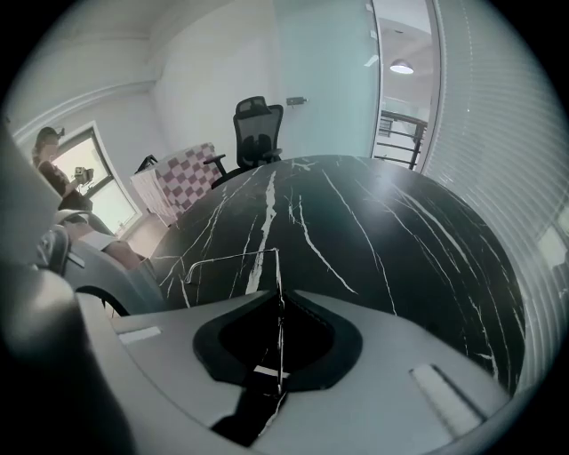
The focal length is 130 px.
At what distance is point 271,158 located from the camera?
891 mm

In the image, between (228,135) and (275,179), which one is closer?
(275,179)

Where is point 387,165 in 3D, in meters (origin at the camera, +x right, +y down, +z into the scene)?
(0.349, -0.196, 0.358)

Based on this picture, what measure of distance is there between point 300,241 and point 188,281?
0.170m

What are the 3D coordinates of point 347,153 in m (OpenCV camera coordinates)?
(0.703, -0.777, 1.278)

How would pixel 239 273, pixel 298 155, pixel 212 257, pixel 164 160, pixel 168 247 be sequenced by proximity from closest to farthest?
pixel 239 273 → pixel 212 257 → pixel 168 247 → pixel 164 160 → pixel 298 155

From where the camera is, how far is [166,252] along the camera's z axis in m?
0.201

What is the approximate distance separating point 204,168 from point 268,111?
782 mm

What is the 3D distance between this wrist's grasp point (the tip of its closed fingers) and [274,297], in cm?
0.9

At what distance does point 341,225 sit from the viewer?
0.659ft

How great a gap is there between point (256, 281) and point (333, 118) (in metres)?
1.561

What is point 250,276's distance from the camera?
0.517 ft

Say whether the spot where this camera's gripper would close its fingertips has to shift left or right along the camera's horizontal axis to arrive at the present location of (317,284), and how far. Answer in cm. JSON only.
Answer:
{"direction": "right", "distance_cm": 4.7}

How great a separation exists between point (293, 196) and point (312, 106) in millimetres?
1389

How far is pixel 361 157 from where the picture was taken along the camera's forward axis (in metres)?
0.422

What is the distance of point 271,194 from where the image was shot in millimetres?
293

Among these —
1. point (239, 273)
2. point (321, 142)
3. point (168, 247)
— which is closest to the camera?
point (239, 273)

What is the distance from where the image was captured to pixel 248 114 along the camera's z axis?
1.031m

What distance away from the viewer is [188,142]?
1.616m

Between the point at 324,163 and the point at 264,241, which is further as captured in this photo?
the point at 324,163

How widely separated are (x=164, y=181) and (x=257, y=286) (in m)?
1.117

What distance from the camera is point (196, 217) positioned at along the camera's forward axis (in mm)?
267

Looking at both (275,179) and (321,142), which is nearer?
(275,179)

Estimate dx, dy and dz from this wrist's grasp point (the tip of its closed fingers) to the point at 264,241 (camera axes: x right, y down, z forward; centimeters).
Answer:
(-2.0, -2.8, 9.0)

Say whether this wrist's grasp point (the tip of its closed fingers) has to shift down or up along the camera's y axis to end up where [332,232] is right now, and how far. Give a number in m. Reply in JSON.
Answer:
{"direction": "up", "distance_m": 0.041}

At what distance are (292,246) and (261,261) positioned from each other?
0.152 feet

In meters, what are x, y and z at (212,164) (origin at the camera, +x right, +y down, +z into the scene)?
(-0.695, -0.594, 1.180)
